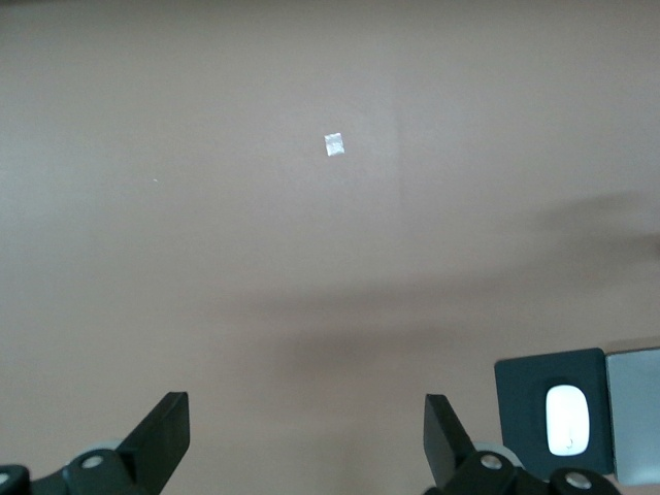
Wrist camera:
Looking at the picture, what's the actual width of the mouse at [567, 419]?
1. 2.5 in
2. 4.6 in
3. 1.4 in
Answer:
1.
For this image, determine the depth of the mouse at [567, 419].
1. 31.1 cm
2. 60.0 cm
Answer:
2.
